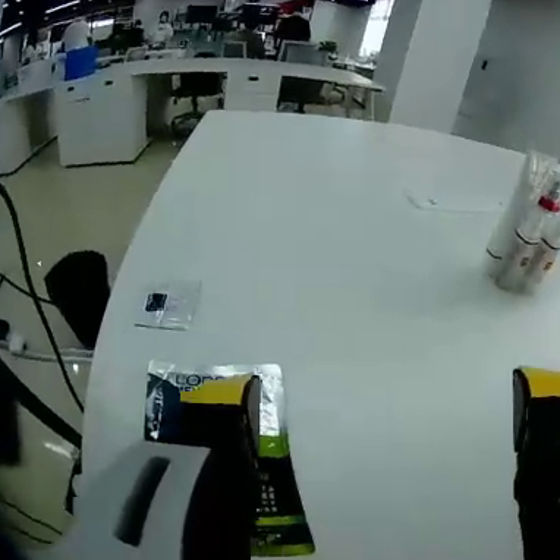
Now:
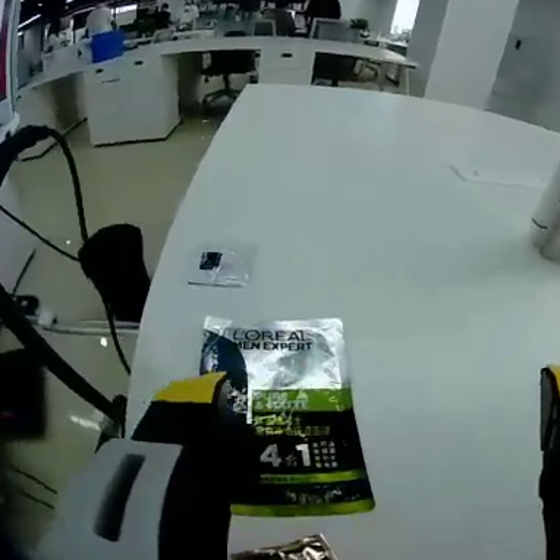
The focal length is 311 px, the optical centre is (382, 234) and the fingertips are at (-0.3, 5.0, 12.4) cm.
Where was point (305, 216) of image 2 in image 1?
[251, 254]
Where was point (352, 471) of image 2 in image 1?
[291, 516]
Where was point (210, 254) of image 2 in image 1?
[155, 295]
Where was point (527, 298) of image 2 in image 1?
[481, 330]
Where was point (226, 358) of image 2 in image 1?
[169, 402]
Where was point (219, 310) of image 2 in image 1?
[162, 353]
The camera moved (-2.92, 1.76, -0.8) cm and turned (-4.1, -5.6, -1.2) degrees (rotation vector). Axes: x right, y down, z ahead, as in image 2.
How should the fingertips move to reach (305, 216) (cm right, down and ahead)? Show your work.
Match in image 1: (251, 254)
Lens distortion: too large to triangulate
Depth: about 36.5 cm
Right of the camera: about -9.2 cm
Down from the camera: about -2.2 cm
From the fingertips = (right, down, depth) - fingertips = (-9.2, -2.2, 36.5) - (-0.3, 5.0, 12.4) = (-8.9, -7.2, 24.1) cm
Between the fingers? no
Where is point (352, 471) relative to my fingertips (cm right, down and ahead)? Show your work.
Match in image 1: (291, 516)
Lens distortion: too large to triangulate
Depth: about 15.9 cm
Right of the camera: about -1.9 cm
Down from the camera: about 15.4 cm
From the fingertips = (right, down, depth) - fingertips = (-1.9, 15.4, 15.9) - (-0.3, 5.0, 12.4) = (-1.6, 10.4, 3.5) cm
Between the fingers? no
